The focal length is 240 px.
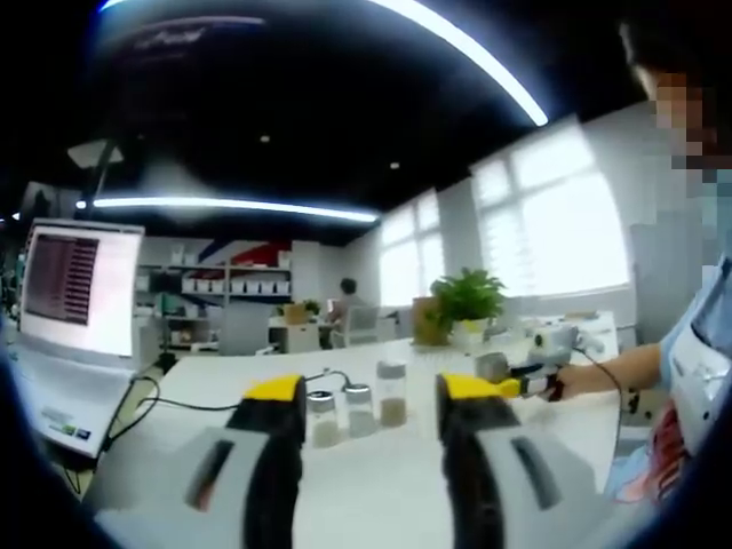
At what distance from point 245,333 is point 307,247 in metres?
4.06

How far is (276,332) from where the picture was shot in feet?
10.23

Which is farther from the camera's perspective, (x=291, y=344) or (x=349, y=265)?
(x=349, y=265)

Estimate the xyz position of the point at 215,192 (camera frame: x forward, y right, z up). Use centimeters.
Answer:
(302.8, -247.5, 124.6)

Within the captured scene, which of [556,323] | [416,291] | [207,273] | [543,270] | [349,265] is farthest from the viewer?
[349,265]

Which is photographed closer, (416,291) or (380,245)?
(416,291)

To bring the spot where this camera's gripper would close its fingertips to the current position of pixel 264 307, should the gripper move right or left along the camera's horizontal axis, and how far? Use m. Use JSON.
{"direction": "left", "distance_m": 0.856}

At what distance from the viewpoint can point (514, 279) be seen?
7.650ft

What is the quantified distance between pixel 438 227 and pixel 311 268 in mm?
3201

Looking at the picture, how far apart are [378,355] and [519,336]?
70.6cm

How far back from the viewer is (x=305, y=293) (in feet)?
17.12

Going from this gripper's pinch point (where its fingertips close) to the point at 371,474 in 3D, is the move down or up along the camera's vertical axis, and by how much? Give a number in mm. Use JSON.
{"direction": "down", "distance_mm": 216}

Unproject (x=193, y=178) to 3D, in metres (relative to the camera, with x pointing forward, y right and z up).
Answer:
(2.491, -2.530, 1.313)

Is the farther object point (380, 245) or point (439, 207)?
point (380, 245)

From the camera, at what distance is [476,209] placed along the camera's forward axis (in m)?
2.80

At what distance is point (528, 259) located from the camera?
217.5cm

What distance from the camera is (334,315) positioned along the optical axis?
2970 millimetres

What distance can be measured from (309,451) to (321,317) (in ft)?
10.82

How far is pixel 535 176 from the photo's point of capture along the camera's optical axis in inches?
80.13

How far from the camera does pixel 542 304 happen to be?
1969 mm

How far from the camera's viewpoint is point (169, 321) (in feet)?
11.82

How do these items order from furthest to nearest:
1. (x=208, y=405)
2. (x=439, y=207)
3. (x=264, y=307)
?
(x=439, y=207) → (x=264, y=307) → (x=208, y=405)

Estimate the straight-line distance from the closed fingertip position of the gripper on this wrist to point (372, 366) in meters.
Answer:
0.77

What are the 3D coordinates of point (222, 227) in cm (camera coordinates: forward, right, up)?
(454.3, -337.2, 100.3)

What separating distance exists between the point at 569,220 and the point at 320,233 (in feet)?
16.92

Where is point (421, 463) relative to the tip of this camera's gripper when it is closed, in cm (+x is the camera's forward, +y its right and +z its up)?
(12.1, 7.1, -21.5)

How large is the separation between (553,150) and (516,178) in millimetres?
609
